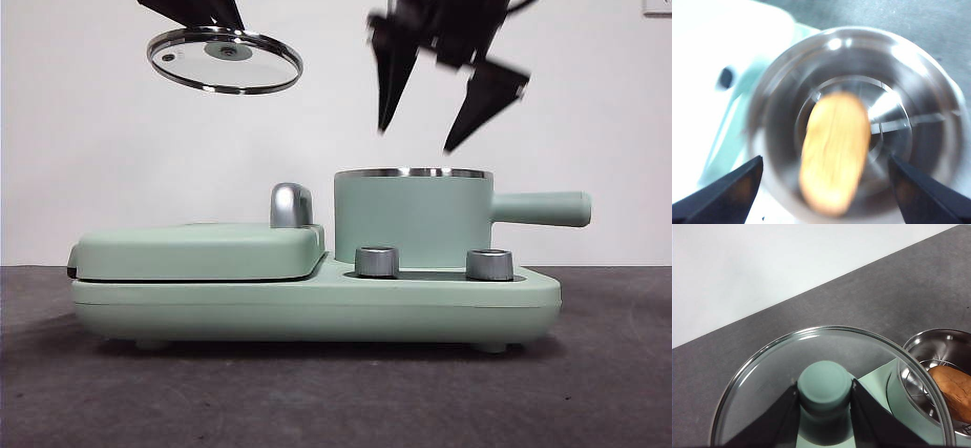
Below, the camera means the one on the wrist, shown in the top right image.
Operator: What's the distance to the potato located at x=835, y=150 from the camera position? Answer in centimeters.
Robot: 16 cm
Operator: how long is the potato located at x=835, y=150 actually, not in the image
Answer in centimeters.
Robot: 10 cm
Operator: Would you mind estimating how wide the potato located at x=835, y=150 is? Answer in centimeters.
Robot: 5 cm
